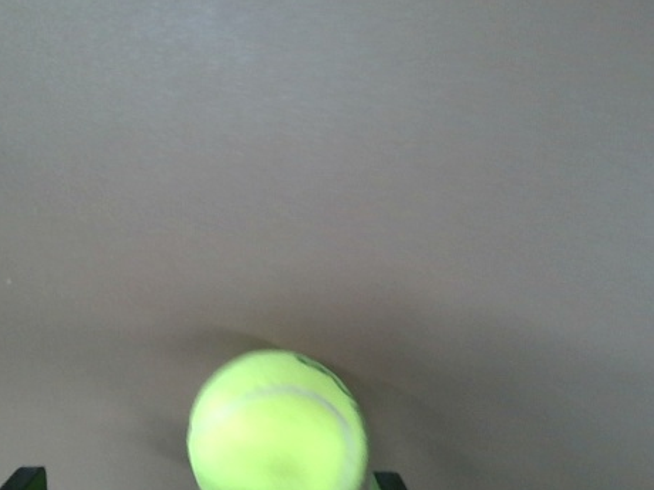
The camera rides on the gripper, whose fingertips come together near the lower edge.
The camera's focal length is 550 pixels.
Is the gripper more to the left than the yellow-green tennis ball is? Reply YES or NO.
YES
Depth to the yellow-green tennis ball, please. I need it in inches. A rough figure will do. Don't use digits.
eight inches
